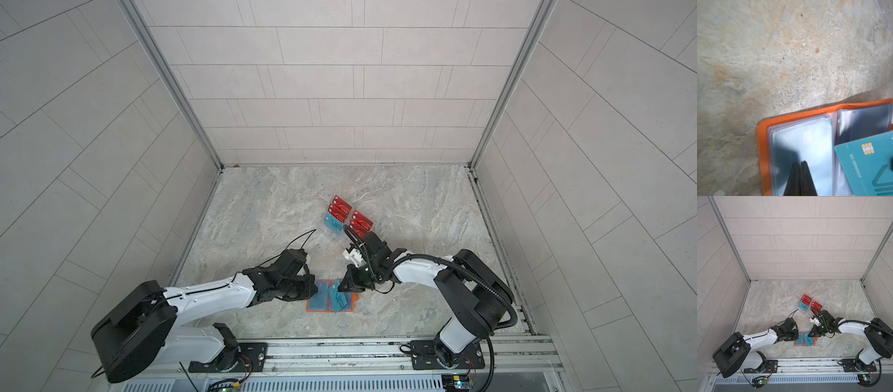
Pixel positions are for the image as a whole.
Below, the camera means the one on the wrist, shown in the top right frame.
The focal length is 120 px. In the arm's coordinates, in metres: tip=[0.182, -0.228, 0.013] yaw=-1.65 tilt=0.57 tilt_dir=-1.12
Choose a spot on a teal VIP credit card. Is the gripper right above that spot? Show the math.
Teal VIP credit card: pixel (870, 163)
Where the gripper would land: (792, 160)
Error right in the image ≈ 0.063 m
Error up in the image ≈ -0.007 m
Image right, in the arm's axes = (cos(yaw), sin(yaw)) = (cos(-1.65), sin(-1.65)) = (-0.079, -0.997)
Image up, in the arm's axes = (-sin(yaw), cos(yaw)) = (0.997, -0.079)
Move = error right × image right + error up × image up = 0.063 × (-0.079, -0.997) + (-0.007) × (0.997, -0.079) = (-0.012, -0.062) m
Target = tip + move = (0.182, -0.228) + (-0.012, -0.062) = (0.170, -0.290) m
Distance to move = √((-0.012)² + (-0.062)²) = 0.063 m
Lined up (within 0.02 m)? 0.063 ≥ 0.02, so no
